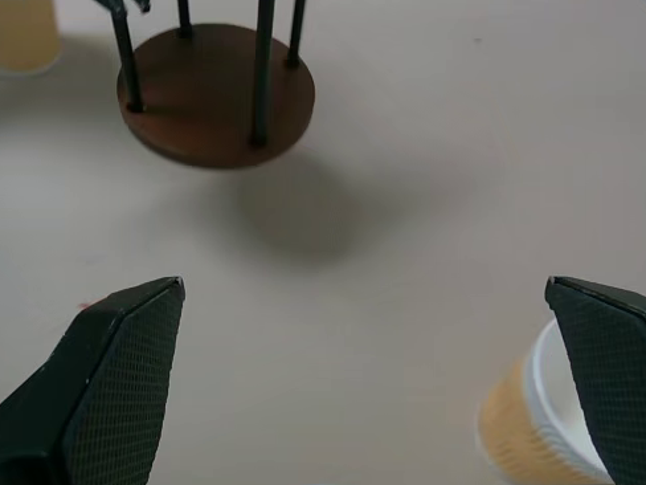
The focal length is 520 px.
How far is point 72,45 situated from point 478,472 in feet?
1.276

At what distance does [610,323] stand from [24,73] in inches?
15.57

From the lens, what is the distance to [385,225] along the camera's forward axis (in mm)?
343

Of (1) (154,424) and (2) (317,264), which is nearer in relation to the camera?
(1) (154,424)

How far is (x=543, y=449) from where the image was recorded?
0.235 metres

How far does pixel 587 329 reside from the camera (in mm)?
91

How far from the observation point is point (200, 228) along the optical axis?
312 millimetres

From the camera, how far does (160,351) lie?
8.9cm

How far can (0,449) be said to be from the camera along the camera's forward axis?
0.057 meters

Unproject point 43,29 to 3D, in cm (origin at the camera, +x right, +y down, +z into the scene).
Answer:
(-18.5, -14.0, 33.4)

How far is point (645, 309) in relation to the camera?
79 mm

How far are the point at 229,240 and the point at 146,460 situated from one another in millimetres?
237

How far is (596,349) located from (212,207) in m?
0.262

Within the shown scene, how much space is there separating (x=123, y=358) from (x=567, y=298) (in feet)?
0.255

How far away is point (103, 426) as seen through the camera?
0.066 m

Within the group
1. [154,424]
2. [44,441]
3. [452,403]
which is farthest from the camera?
[452,403]

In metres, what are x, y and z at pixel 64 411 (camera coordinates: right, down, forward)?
(-0.030, 0.020, 0.060)

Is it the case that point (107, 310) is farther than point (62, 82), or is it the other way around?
point (62, 82)

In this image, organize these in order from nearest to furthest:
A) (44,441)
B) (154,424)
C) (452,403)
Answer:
(44,441) < (154,424) < (452,403)

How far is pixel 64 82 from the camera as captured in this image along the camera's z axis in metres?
0.357

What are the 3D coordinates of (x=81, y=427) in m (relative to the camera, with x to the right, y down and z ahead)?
(-0.028, 0.022, 0.061)
